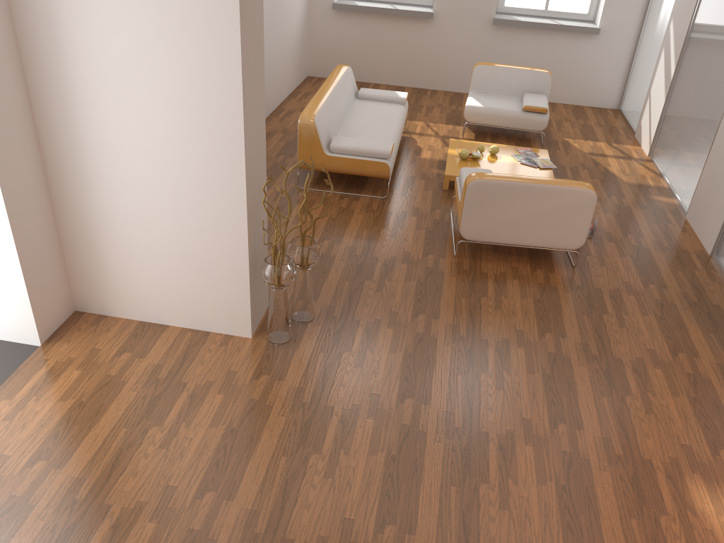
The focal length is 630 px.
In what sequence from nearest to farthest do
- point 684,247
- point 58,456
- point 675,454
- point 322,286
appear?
point 58,456, point 675,454, point 322,286, point 684,247

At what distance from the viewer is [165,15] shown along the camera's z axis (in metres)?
2.84

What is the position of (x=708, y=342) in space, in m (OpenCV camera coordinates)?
(2.20, 0.45, 3.97)

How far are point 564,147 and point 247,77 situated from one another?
16.0ft

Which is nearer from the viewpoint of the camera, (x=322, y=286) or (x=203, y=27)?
(x=203, y=27)

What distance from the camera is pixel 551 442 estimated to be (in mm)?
3154

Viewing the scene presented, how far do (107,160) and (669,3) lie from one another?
6.46 m

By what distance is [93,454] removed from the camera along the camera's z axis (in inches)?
114

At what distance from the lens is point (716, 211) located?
4968mm

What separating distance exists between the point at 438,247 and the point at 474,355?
1301 millimetres

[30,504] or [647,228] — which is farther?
[647,228]

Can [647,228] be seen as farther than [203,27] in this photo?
Yes

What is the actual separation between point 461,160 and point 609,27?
3548mm

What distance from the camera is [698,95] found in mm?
5737

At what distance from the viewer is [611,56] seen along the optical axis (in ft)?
26.5

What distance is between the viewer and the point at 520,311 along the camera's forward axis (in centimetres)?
414

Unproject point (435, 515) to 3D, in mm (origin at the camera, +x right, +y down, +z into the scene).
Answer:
(323, 1067, 2739)

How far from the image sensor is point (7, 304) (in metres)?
3.43

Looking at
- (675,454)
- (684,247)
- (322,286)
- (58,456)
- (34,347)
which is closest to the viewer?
(58,456)

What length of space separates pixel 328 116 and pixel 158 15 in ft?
9.47

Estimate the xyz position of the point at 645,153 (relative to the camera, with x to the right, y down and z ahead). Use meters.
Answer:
(3.15, -1.32, 6.98)

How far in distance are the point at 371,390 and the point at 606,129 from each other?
222 inches

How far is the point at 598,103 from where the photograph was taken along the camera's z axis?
8410 mm
